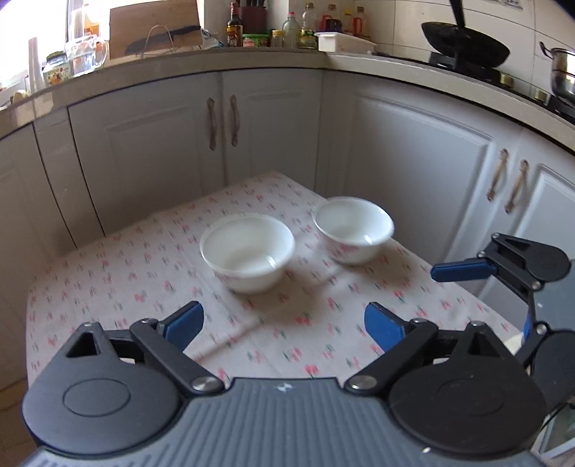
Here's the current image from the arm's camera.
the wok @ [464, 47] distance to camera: 19in
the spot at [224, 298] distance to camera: 12in
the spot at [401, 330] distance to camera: 4in
